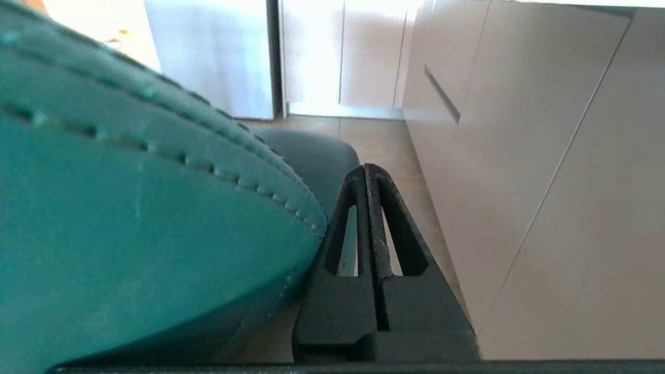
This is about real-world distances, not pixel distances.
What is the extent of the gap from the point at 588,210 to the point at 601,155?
78 millimetres

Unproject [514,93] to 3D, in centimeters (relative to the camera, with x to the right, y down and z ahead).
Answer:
(37.5, -19.9, 70.1)

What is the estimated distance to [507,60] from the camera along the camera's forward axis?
2.435ft

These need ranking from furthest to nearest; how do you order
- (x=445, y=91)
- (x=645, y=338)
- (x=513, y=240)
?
(x=445, y=91), (x=513, y=240), (x=645, y=338)

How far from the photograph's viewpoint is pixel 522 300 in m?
0.61

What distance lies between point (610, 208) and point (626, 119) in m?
0.11

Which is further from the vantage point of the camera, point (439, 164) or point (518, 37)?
point (439, 164)

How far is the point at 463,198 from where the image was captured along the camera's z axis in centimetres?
96.0

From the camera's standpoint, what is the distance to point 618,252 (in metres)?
0.41

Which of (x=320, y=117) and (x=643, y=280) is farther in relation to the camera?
(x=320, y=117)

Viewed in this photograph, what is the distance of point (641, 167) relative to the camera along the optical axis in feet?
1.26

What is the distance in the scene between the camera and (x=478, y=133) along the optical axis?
88.6 cm

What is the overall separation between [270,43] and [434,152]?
1042mm

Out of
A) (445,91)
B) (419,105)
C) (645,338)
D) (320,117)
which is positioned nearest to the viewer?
(645,338)

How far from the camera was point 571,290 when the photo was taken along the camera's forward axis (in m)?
0.49

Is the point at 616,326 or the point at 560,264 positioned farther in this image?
the point at 560,264

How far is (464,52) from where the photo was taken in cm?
100.9

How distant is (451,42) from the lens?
3.708 ft

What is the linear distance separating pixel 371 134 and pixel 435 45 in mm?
663

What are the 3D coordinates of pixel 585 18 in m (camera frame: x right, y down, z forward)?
(0.372, -0.253, 0.494)

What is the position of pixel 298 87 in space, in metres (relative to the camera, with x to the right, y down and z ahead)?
(-0.227, -0.599, 1.972)

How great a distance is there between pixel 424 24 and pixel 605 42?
1181 mm

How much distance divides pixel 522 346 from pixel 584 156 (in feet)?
1.17
